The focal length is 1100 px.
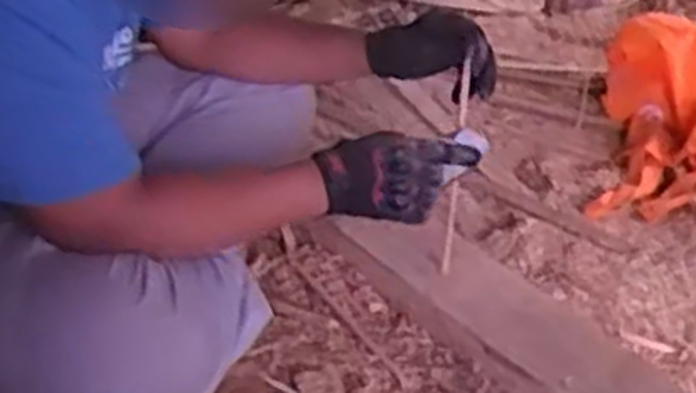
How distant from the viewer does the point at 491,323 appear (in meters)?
1.296

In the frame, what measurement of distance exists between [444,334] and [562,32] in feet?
3.169

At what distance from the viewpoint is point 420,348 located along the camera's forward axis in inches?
51.19

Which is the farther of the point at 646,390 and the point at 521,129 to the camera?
the point at 521,129

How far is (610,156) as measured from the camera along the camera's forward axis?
176.9cm

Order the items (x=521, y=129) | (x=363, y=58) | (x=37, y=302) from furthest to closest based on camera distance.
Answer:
1. (x=521, y=129)
2. (x=363, y=58)
3. (x=37, y=302)

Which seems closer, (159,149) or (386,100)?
(159,149)

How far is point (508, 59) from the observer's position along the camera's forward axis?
6.692 feet

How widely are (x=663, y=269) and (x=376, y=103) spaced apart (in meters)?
0.593

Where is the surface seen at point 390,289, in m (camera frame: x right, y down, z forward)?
(0.054, 0.117, 1.392)

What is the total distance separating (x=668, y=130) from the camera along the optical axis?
69.66 inches

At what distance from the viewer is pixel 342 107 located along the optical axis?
1.849m

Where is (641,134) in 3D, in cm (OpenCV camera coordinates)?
(48.8, -10.4, 178.7)

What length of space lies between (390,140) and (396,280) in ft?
0.705

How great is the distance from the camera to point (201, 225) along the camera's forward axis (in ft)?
3.710

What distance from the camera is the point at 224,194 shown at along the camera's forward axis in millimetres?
1156

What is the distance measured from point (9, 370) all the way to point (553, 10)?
141.5 cm

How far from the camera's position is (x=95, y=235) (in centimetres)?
108.6

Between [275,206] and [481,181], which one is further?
[481,181]

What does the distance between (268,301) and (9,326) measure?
1.447 feet

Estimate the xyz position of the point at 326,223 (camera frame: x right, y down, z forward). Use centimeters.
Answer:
(-2.7, 3.5, 145.6)

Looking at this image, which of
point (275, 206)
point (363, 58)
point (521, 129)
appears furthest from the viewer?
point (521, 129)

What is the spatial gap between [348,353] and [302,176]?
0.224 metres
